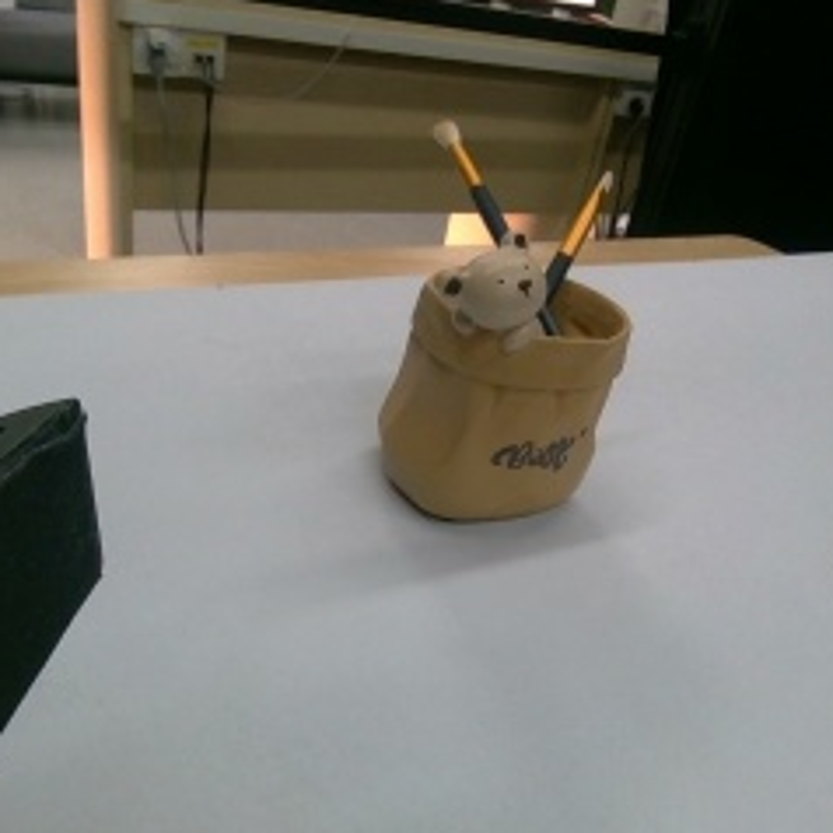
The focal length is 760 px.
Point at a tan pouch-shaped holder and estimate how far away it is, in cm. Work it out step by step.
Position in the image: (488, 421)
Edge pixels: (399, 365), (592, 427)
Apparent size = sqrt((592 - 399)^2 + (427 - 365)^2) = 203 px
Physical size: about 7.4 cm
Distance = focal length * physical size / apparent size = 760 * 7.4 / 203 = 27.7 cm
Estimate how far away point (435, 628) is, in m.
0.23
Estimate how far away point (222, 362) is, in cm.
35.8
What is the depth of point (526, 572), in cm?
26.4
